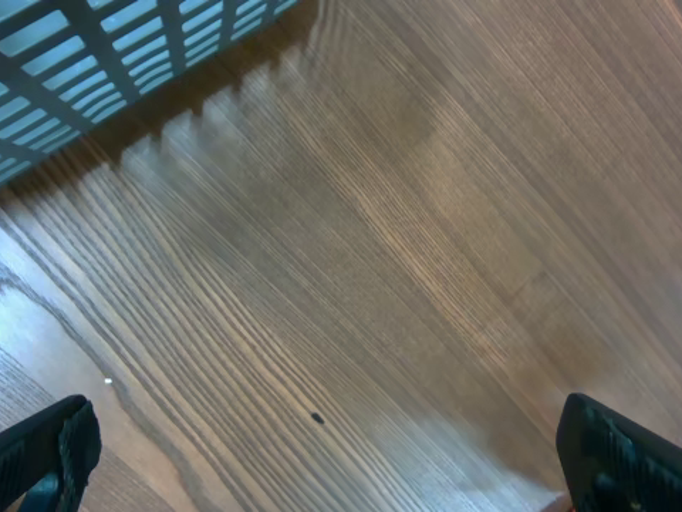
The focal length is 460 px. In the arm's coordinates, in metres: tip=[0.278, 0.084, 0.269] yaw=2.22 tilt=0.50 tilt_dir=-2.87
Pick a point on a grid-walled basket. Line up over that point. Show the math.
Grid-walled basket: pixel (4, 73)
Spot straight below the gripper: (257, 300)
Gap right in the image ≈ -0.109 m
Gap up in the image ≈ 0.105 m
Image right, in the arm's axes = (cos(yaw), sin(yaw)) = (cos(2.22), sin(2.22)) = (-0.605, 0.797)
Image up, in the arm's axes = (-sin(yaw), cos(yaw)) = (-0.797, -0.605)
Move = gap right · image right + gap up · image up = -0.109 · (-0.605, 0.797) + 0.105 · (-0.797, -0.605) = (-0.018, -0.150) m
New position = tip + move = (0.278, 0.084) + (-0.018, -0.150) = (0.260, -0.066) m
Length of the move = √((-0.018)² + (-0.150)²) = 0.151 m
Already lined up (within 0.02 m)? 0.151 ≥ 0.02, so no
